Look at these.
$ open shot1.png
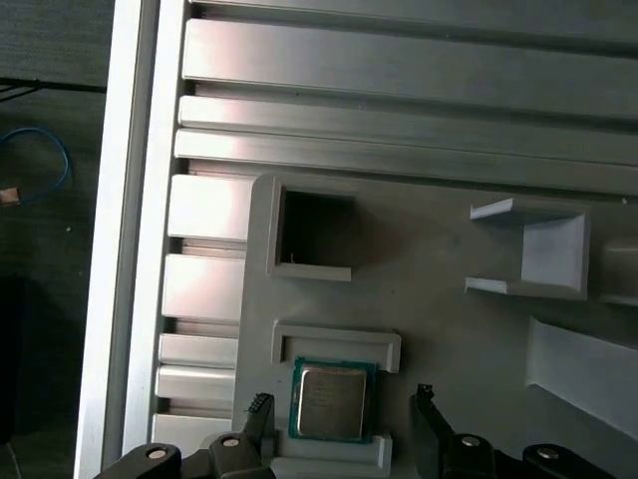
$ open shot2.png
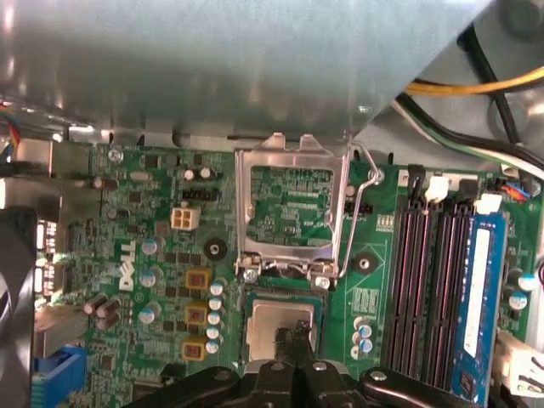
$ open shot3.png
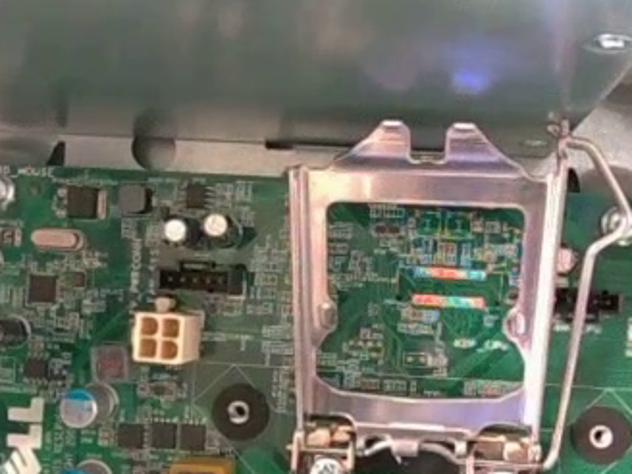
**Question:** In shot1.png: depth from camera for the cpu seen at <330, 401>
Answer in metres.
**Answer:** 0.175

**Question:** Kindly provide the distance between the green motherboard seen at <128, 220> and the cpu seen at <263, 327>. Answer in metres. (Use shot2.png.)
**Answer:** 0.089

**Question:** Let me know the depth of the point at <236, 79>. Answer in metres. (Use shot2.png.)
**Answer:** 0.082

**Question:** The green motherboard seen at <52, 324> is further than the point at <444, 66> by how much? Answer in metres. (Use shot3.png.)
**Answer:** 0.060

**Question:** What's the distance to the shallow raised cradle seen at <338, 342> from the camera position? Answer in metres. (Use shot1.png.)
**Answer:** 0.181

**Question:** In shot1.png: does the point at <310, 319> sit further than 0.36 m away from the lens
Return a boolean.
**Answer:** False

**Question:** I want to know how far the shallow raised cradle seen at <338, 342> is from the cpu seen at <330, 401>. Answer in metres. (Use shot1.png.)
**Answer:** 0.026

